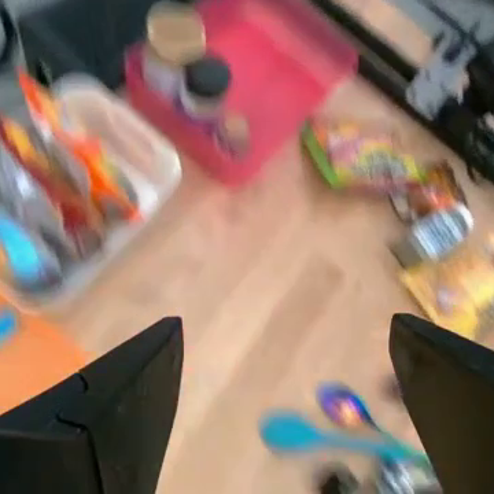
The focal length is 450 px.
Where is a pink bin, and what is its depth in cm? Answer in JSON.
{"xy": [288, 55], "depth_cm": 62.7}
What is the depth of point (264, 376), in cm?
46.7
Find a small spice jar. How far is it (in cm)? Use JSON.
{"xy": [176, 29], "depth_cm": 44.1}
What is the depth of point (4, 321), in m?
0.412
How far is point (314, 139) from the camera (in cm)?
56.7
